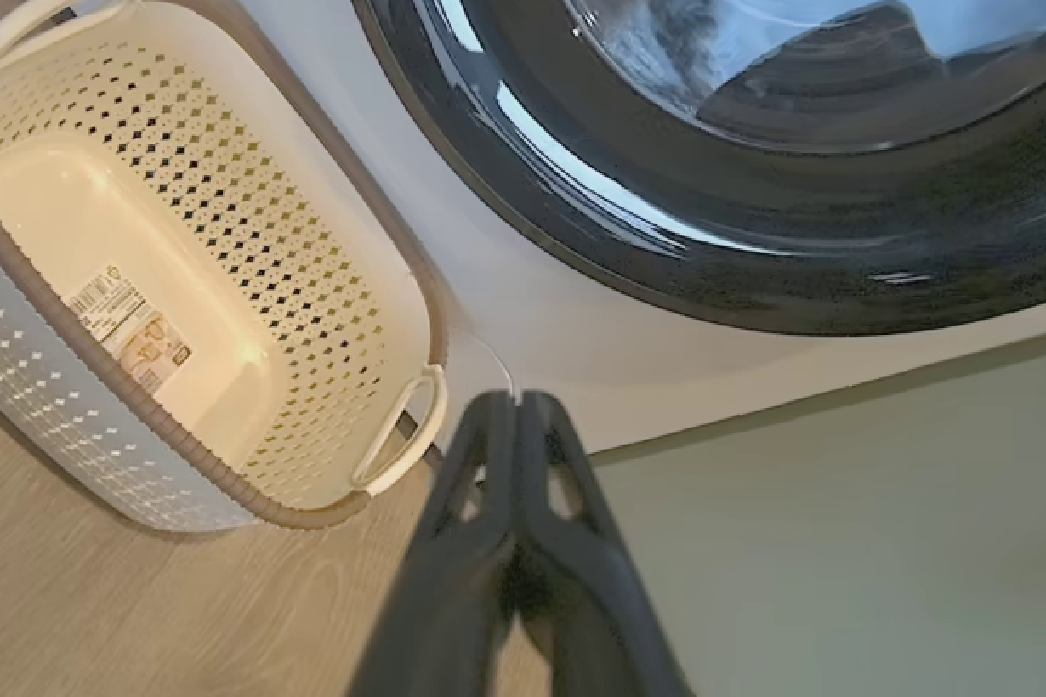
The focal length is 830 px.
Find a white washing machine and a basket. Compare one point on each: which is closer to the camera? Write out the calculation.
White washing machine: pixel (813, 113), depth: about 43.3 cm
Basket: pixel (155, 262), depth: about 56.4 cm
Comparison: 43.3 < 56.4
Answer: white washing machine
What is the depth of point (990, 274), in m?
0.413
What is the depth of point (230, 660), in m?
0.520
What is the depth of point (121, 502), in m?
0.466
